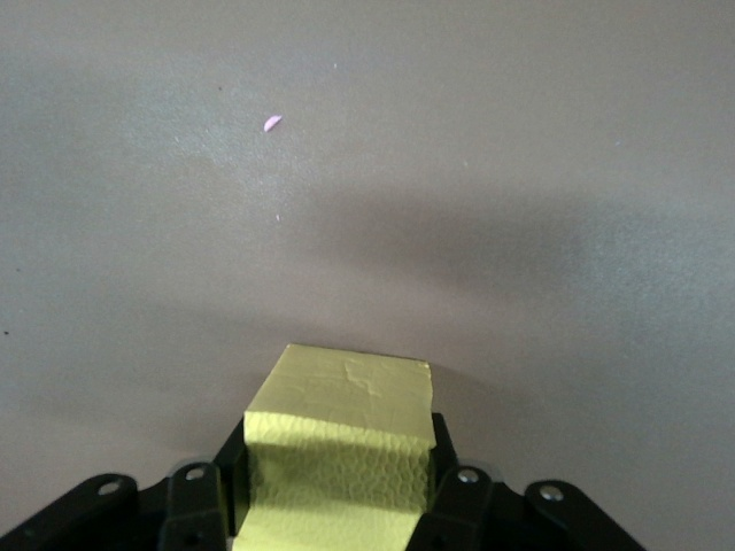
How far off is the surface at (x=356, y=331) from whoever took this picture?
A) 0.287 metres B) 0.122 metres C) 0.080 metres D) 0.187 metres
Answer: D)
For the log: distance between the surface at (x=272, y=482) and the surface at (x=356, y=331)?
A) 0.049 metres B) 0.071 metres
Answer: B)
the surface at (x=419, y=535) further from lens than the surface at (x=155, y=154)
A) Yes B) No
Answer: B)
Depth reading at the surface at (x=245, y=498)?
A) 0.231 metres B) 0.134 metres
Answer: B)
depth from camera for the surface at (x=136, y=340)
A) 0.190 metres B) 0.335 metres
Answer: A)
